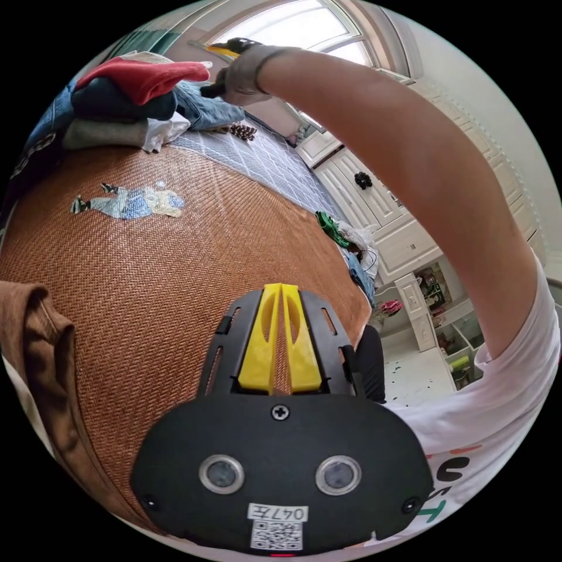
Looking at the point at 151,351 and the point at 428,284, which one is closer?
the point at 151,351

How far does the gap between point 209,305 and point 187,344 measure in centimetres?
7.6

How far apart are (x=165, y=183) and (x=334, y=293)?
2.437 ft

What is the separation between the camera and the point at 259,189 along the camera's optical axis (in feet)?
2.099

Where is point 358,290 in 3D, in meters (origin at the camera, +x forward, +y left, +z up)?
(1.157, -0.568, -0.033)

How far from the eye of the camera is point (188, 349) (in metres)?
0.197

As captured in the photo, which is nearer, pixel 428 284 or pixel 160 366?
pixel 160 366

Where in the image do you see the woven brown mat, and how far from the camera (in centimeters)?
(175, 263), 23.9 centimeters

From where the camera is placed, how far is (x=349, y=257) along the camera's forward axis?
1.337m

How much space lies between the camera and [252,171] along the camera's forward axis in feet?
2.239

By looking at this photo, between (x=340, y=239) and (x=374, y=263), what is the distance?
0.559m

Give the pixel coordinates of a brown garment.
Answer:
[35,339]

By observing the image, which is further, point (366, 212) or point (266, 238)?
point (366, 212)

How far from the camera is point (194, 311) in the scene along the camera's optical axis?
0.761 ft

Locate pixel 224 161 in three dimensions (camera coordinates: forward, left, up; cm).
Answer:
(52.5, 23.3, 49.7)

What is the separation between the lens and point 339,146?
179.3 centimetres

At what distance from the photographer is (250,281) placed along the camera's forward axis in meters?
0.358

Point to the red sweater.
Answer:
(146, 75)

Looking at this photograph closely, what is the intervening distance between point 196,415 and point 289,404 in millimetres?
34

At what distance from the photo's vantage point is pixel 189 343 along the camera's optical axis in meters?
0.203
